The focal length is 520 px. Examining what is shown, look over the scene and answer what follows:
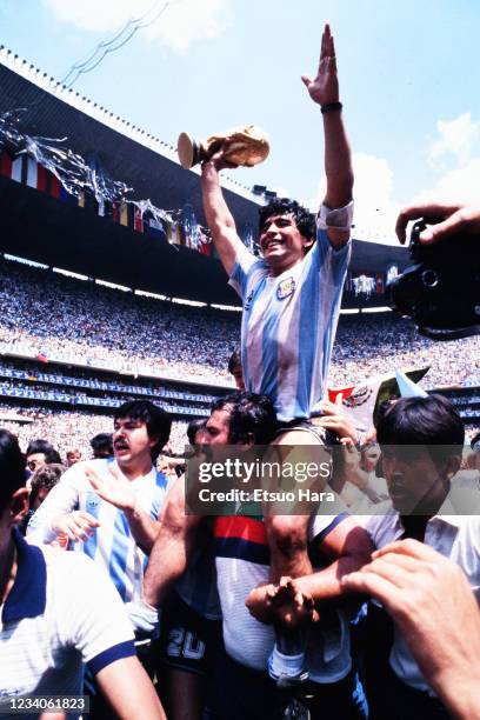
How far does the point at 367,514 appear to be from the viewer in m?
2.11

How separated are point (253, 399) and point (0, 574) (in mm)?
1103

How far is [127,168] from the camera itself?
23.8m

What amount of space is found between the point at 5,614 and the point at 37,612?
0.08 m

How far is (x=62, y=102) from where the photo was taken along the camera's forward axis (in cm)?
1980

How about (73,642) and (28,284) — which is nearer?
(73,642)

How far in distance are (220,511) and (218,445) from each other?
263mm

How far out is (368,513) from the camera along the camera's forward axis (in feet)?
7.04

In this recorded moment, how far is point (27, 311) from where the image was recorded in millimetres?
25641

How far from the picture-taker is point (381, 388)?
11.9ft

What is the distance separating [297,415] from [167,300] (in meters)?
32.4

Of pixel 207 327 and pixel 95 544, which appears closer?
pixel 95 544

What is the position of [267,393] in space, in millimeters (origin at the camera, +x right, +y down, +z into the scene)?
(122, 148, 2307)

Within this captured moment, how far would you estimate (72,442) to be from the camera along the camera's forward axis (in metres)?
23.6

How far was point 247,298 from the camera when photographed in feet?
8.60

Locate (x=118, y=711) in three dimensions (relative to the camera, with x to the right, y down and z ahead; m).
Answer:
(-0.32, 0.93, 1.38)

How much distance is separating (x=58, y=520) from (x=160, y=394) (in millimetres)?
27465

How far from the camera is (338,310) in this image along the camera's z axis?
7.88ft

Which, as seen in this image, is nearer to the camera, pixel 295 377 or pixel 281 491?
pixel 281 491

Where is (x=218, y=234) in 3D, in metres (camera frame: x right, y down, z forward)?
(-0.12, -0.69, 2.85)

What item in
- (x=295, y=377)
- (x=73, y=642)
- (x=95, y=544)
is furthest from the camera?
(x=95, y=544)

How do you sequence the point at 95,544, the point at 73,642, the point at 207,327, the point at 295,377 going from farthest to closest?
the point at 207,327 > the point at 95,544 > the point at 295,377 > the point at 73,642

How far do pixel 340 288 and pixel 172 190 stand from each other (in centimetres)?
2470
